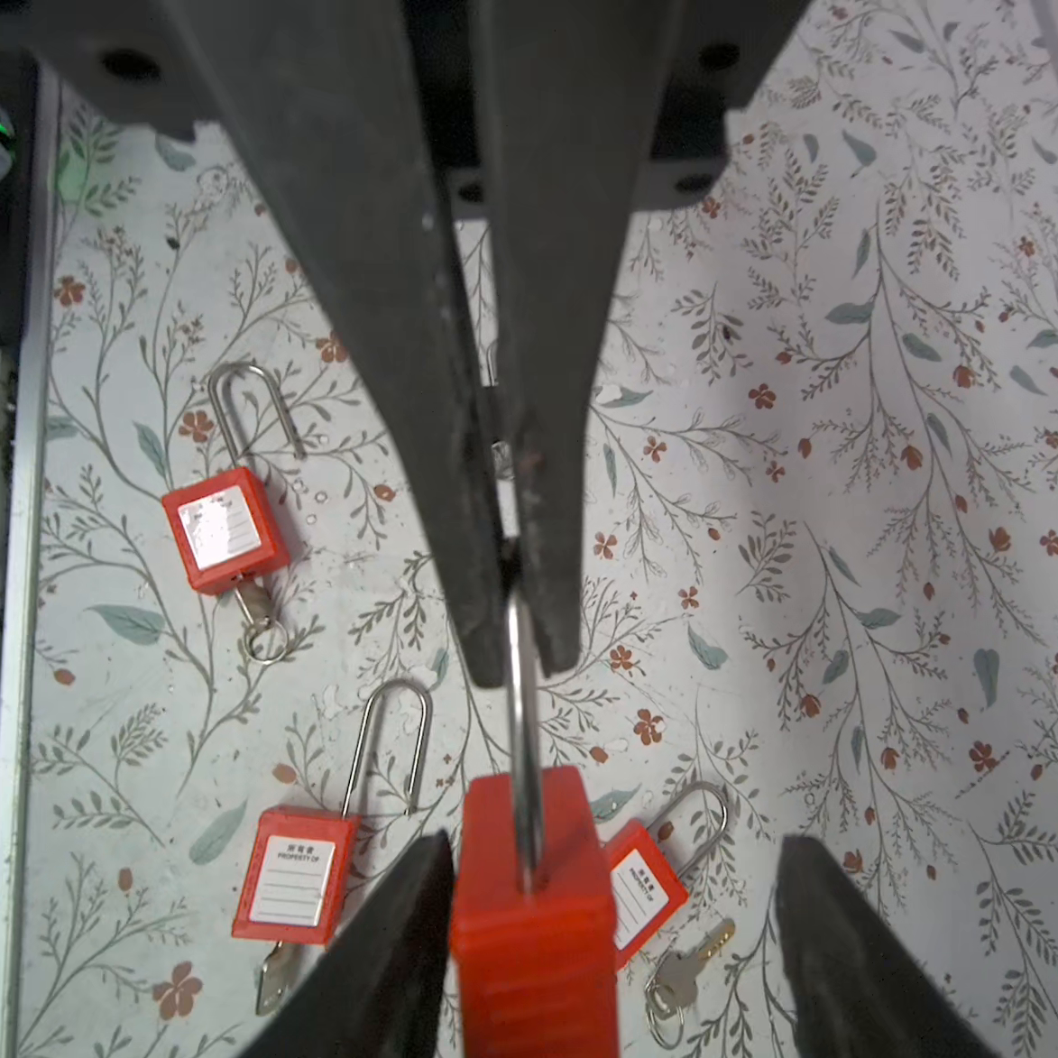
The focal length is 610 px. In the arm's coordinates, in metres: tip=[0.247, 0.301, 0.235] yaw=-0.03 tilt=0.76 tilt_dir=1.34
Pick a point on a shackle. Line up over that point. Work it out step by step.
Shackle: at (525, 731)
Spot straight below the gripper: (611, 869)
Offset right in the picture ≈ -0.015 m
Offset up in the picture ≈ 0.020 m
Picture right, in the arm's axes = (cos(yaw), sin(yaw)) = (cos(-0.03), sin(-0.03)) = (1.000, -0.030)
Picture up, in the arm's axes = (-sin(yaw), cos(yaw)) = (0.030, 1.000)
Move = offset right × picture right + offset up × picture up = -0.015 × (1.000, -0.030) + 0.020 × (0.030, 1.000) = (-0.014, 0.020) m
New position = tip + move = (0.247, 0.301) + (-0.014, 0.020) = (0.233, 0.321) m
Length of the move = √((-0.014)² + 0.020²) = 0.024 m
Lined up already (within 0.02 m)? 0.024 ≥ 0.02, so no
